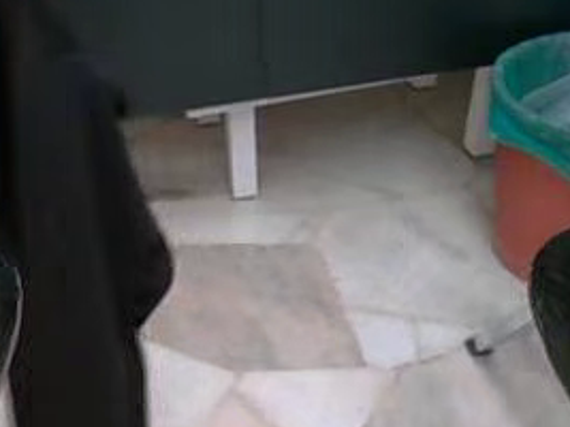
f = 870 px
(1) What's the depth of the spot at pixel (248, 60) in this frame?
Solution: ~1106 millimetres
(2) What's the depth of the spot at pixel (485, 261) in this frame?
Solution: ~1163 millimetres
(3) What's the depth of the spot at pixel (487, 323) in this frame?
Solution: ~1079 millimetres
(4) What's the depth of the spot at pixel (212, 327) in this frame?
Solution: ~1069 millimetres
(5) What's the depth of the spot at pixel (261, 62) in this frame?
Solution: ~1111 millimetres
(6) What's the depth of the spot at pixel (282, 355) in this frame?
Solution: ~1036 millimetres
